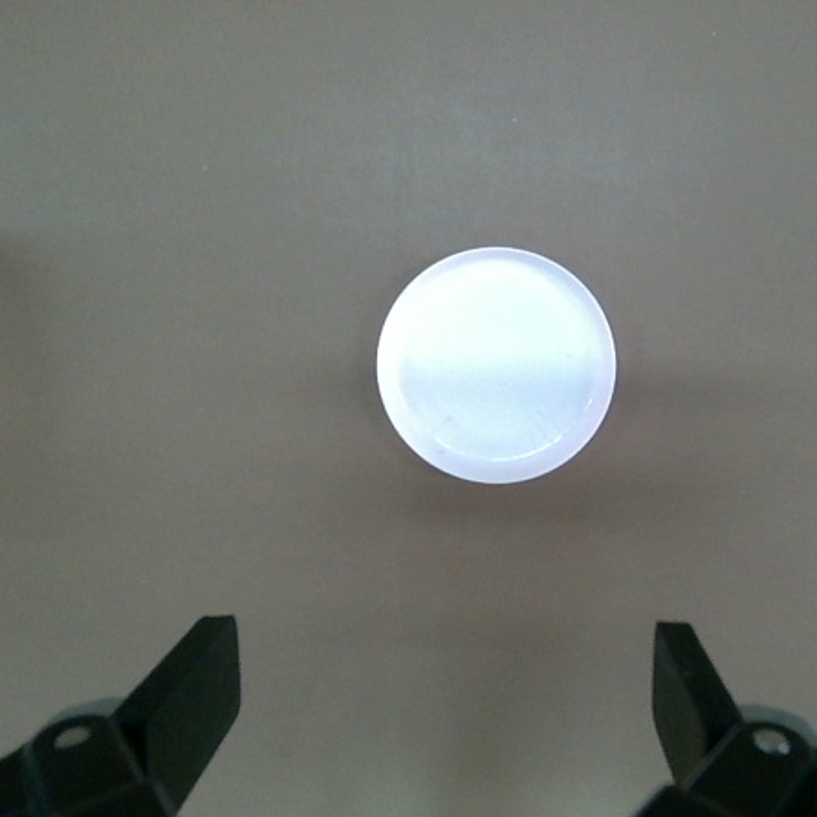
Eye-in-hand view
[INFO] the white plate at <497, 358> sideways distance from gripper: Right: 13 millimetres.
